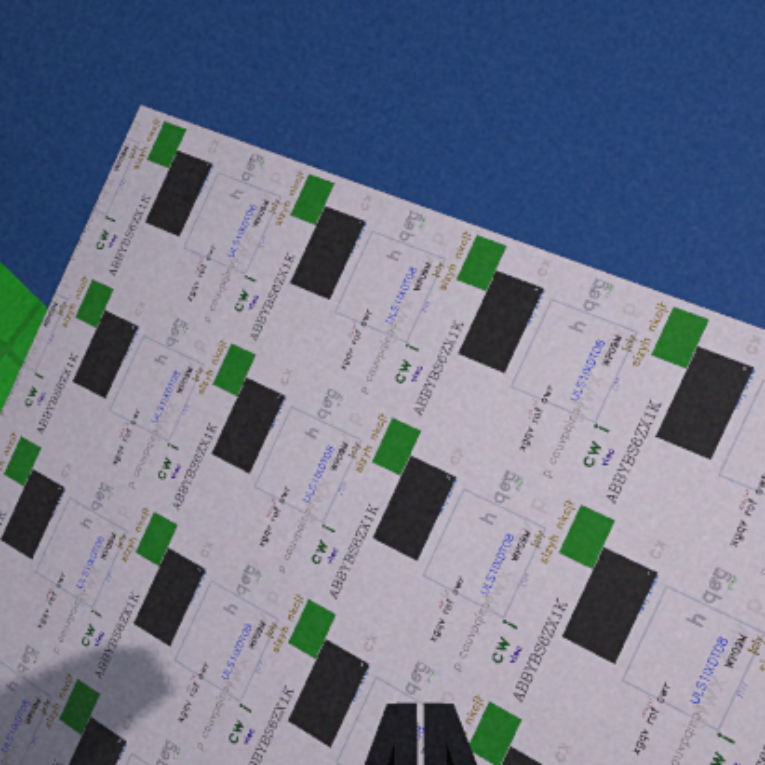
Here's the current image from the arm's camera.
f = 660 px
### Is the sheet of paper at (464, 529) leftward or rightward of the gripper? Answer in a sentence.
To line up with the sheet of paper at (464, 529), the gripper must shift right.

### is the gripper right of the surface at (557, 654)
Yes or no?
no

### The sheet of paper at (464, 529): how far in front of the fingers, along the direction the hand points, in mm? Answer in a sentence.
The remaining forward travel before the fingers are even with the sheet of paper at (464, 529) is 66 millimetres.

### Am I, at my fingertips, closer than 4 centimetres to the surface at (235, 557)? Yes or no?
no

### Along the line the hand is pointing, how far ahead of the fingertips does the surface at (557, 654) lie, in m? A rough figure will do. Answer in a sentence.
For the fingertips to be even with the surface at (557, 654), the arm must advance 0.05 metres.

